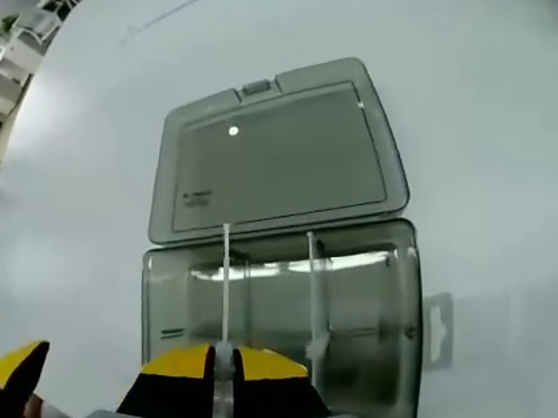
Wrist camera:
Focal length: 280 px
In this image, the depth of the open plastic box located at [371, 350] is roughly 6.1 inches.
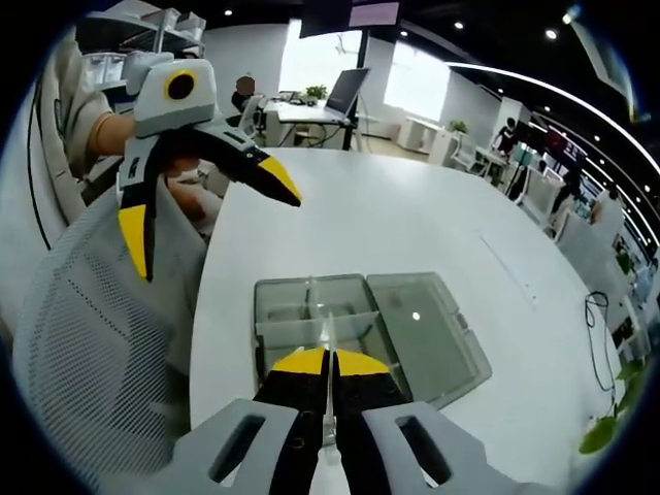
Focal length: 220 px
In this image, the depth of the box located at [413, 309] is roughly 9.3 inches.
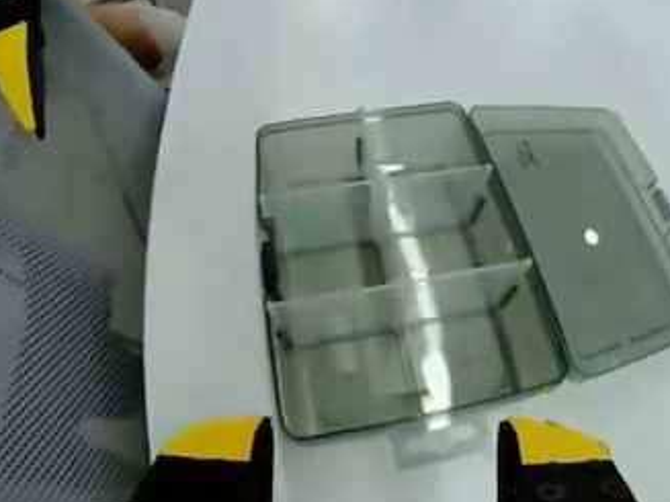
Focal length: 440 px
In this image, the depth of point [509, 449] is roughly 3.5 inches.
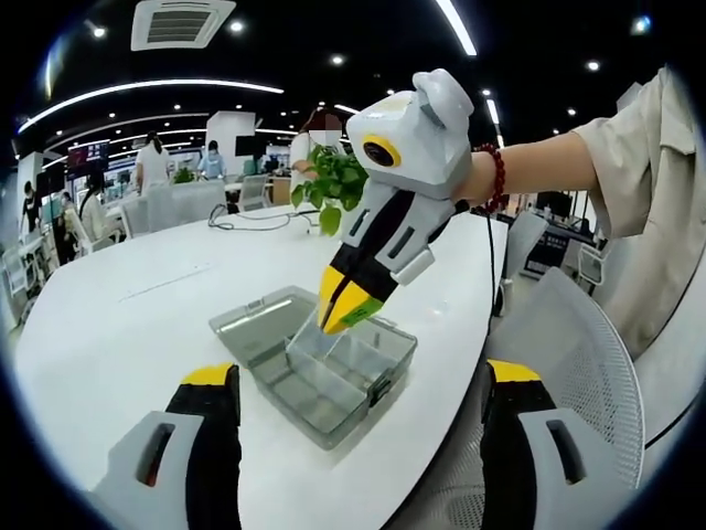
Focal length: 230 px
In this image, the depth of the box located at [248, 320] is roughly 11.8 inches.
